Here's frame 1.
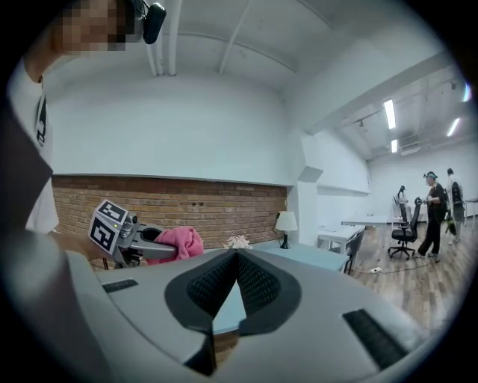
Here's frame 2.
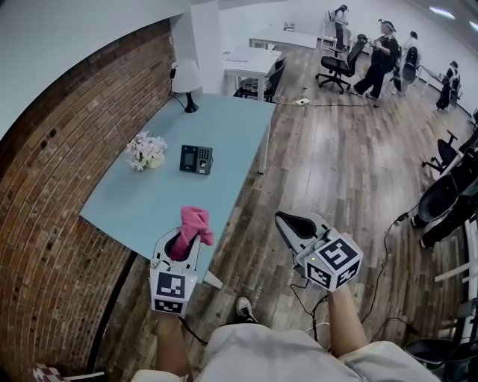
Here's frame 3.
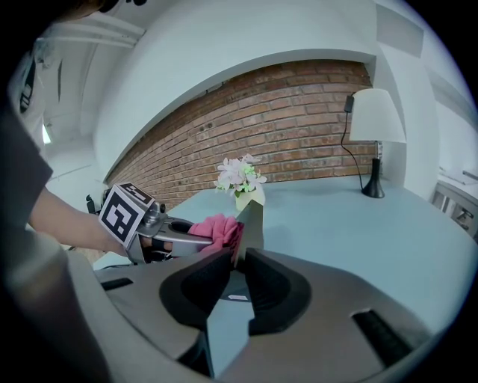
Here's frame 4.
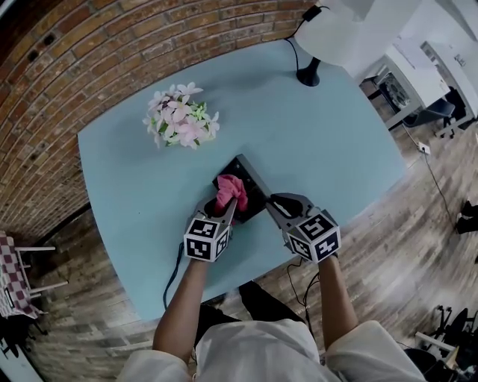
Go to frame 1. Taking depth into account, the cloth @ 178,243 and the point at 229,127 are 1.137 m apart.
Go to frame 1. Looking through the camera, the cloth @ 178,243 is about 0.206 m away.
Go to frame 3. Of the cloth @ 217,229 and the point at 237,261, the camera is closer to the point at 237,261.
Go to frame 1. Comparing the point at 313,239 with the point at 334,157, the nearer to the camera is the point at 313,239.
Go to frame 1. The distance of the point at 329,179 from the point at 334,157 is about 0.660 m.
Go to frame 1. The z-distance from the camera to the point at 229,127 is 1.058 m.
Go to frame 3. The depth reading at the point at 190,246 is 0.150 m.
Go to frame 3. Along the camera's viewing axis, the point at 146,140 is 0.909 m out.
